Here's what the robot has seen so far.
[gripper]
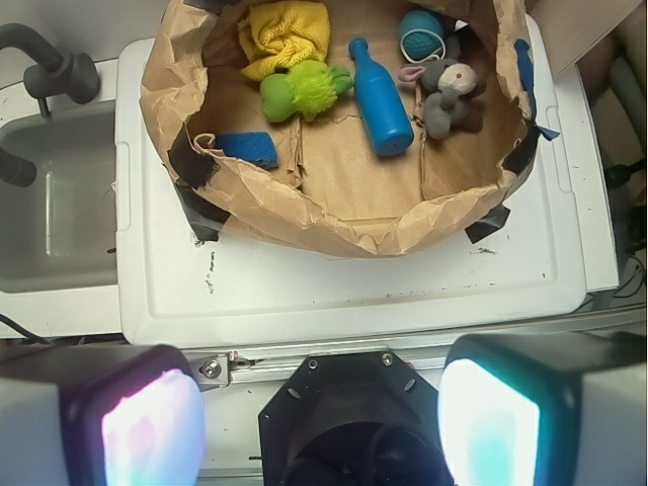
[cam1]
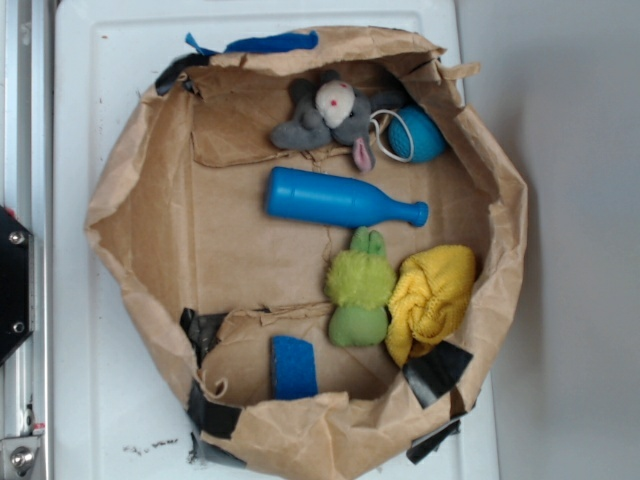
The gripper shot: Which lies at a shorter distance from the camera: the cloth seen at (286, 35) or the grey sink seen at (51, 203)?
cloth

